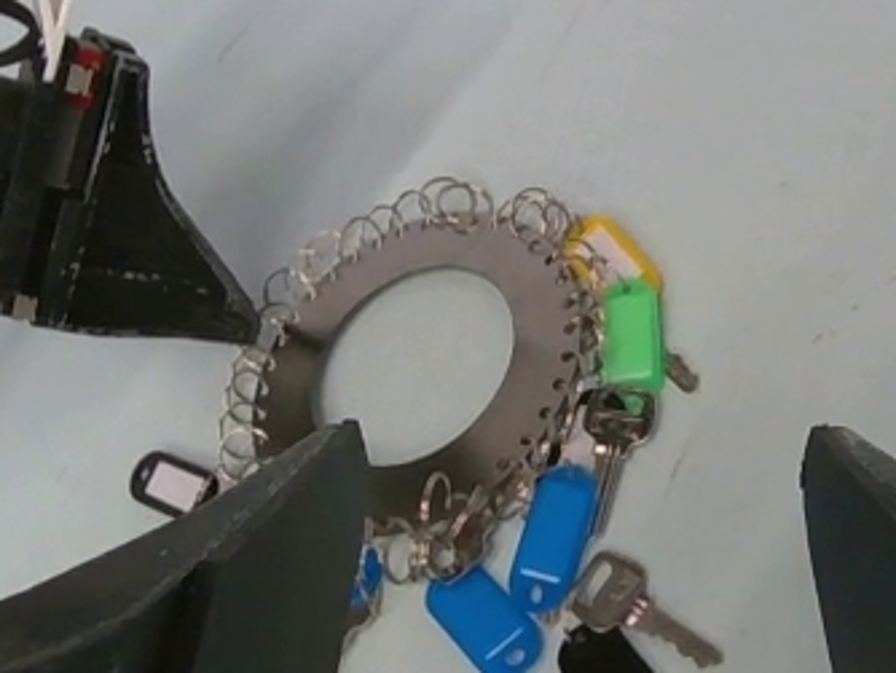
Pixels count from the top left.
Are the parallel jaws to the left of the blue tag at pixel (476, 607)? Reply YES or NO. NO
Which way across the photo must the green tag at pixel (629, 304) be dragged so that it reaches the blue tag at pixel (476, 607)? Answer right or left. left
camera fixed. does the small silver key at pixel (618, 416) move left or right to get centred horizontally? left
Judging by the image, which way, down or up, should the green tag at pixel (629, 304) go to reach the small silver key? down
